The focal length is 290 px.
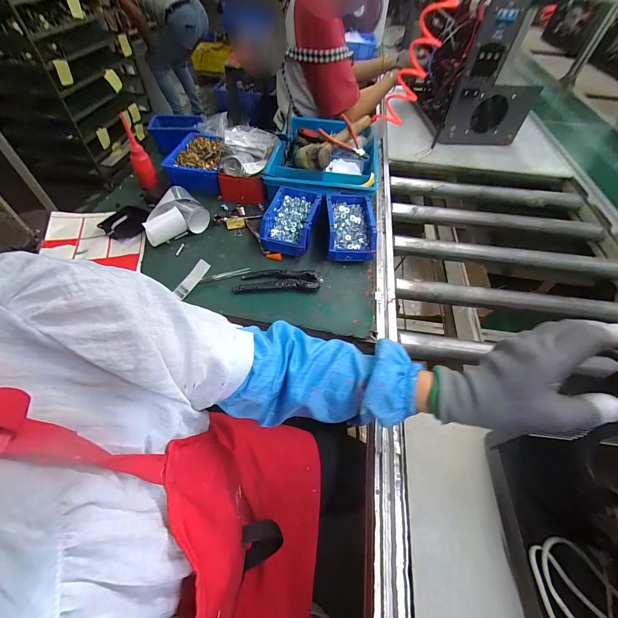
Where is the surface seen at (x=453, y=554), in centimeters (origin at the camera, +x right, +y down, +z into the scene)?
(18.1, 30.8, 36.2)

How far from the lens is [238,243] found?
0.690 meters

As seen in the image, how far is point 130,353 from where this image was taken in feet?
0.610

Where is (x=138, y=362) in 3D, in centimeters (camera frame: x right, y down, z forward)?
(-11.2, 3.5, 18.9)

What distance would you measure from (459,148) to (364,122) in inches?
17.90

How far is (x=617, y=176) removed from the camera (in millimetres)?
1085

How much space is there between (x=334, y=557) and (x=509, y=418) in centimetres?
94.6

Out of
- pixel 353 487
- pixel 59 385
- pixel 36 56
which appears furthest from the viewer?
pixel 36 56

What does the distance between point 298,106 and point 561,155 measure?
1.005m

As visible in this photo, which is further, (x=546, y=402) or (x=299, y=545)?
(x=299, y=545)

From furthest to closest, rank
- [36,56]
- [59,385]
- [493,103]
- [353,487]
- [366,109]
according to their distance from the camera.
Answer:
[36,56], [366,109], [493,103], [353,487], [59,385]

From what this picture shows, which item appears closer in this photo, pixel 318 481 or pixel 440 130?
pixel 318 481

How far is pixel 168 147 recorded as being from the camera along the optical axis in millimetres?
866

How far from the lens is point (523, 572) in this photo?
0.350 m

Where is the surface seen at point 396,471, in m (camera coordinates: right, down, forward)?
(0.129, 0.240, 0.426)

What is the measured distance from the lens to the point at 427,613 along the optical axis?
1.076ft

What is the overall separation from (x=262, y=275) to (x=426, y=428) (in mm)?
413

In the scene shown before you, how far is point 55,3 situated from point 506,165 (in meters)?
2.694

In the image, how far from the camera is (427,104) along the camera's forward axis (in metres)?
1.185

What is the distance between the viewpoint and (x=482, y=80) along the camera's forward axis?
0.929 meters

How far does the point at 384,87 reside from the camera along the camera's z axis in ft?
3.449

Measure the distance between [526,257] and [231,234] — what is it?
2.452ft

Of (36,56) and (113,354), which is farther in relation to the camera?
(36,56)
